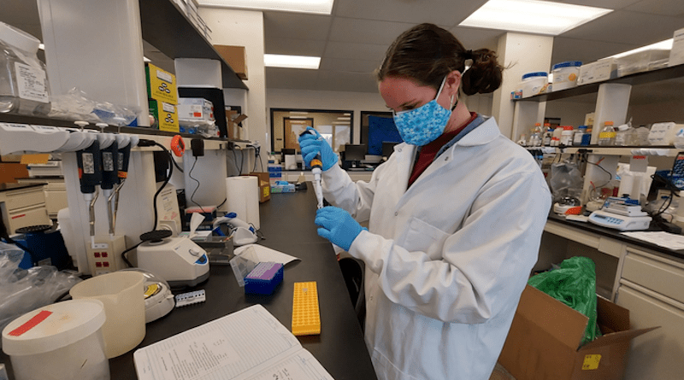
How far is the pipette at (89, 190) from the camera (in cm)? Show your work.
Edges: (84, 148), (92, 241)
Real span: about 21.5 cm
Apparent span = sqrt((92 - 84)^2 + (241 - 148)^2) = 93 px
Focal length: about 270 px
Depth = focal length * real span / apparent span = 270 * 21.5 / 93 = 62.4 cm
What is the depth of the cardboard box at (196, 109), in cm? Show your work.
Edges: (177, 108), (213, 109)
Real span: about 20.6 cm
Apparent span = sqrt((213 - 177)^2 + (109 - 108)^2) = 36 px
Depth = focal length * real span / apparent span = 270 * 20.6 / 36 = 154.5 cm
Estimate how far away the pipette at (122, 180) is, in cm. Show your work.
Edges: (135, 135), (110, 236)
Real span: about 27.1 cm
Apparent span = sqrt((135 - 110)^2 + (236 - 135)^2) = 104 px
Depth = focal length * real span / apparent span = 270 * 27.1 / 104 = 70.4 cm
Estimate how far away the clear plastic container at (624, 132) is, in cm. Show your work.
Edges: (629, 122), (629, 145)
Real span: about 16.9 cm
Apparent span = 145 - 122 = 23 px
Depth = focal length * real span / apparent span = 270 * 16.9 / 23 = 198.4 cm
